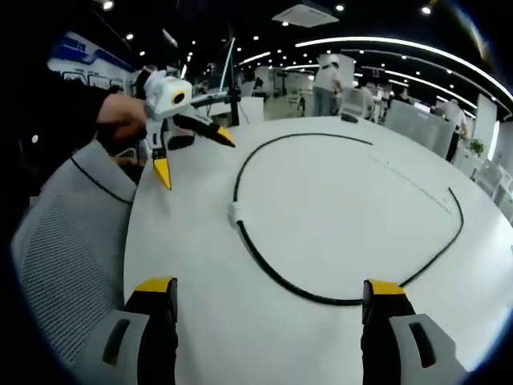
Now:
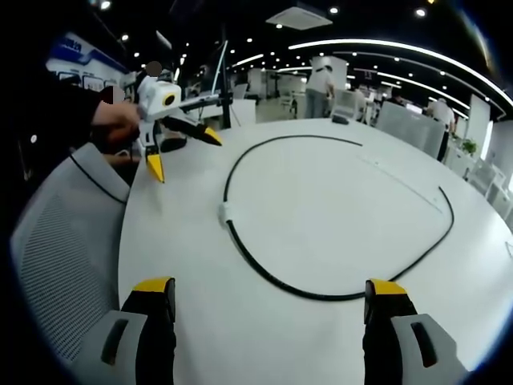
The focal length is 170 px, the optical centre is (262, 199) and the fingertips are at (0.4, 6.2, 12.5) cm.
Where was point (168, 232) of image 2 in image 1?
[175, 232]
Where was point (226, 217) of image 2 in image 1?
[237, 218]
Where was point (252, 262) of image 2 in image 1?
[262, 264]
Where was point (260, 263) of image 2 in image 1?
[270, 265]
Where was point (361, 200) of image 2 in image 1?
[372, 199]
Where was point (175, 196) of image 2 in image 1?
[183, 196]
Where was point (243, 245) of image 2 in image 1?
[253, 246]
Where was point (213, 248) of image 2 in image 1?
[222, 249]
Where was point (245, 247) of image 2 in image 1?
[256, 248]
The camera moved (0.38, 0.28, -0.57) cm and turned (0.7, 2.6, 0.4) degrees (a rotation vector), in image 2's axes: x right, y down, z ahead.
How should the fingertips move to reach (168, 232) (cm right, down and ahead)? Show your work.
Match in image 1: (175, 232)
Lens distortion: too large to triangulate
Estimated depth ≈ 21.5 cm
Right of the camera ≈ -13.5 cm
Down from the camera ≈ 4.8 cm
From the fingertips = (right, down, depth) - fingertips = (-13.5, 4.8, 21.5) - (0.4, 6.2, 12.5) = (-13.9, -1.4, 9.0) cm
Would closing now pinch that exact spot? no
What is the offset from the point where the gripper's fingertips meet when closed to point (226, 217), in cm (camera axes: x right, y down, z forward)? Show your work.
Match in image 1: (237, 218)
Lens distortion: small
With the camera's turn undone = (237, 218) rotated by (-0.7, -2.6, -0.4) degrees = (229, 220)
Disparity in x = 229 - 226 = 3 px, too small to triangulate
Estimated depth ≈ 23.6 cm
Right of the camera ≈ -5.0 cm
Down from the camera ≈ 2.7 cm
From the fingertips = (right, down, depth) - fingertips = (-5.0, 2.7, 23.6) - (0.4, 6.2, 12.5) = (-5.4, -3.5, 11.1) cm
Would closing now pinch that exact spot? no
